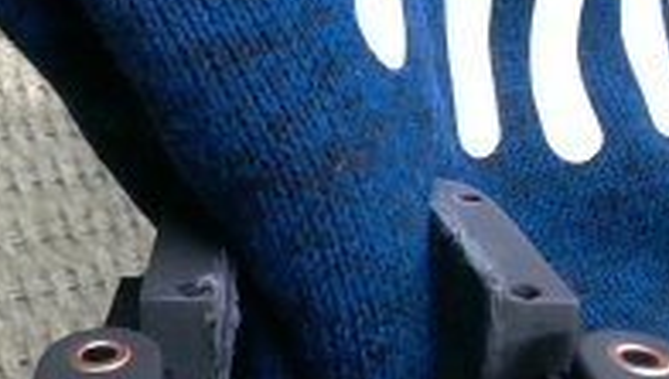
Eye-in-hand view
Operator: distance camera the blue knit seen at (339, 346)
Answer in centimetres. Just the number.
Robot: 8
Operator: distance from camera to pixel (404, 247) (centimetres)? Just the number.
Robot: 9
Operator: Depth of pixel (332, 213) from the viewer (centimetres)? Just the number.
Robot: 8
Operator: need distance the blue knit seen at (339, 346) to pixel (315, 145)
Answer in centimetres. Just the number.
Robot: 2
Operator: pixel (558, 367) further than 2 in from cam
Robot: Yes
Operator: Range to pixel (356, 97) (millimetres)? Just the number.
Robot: 84
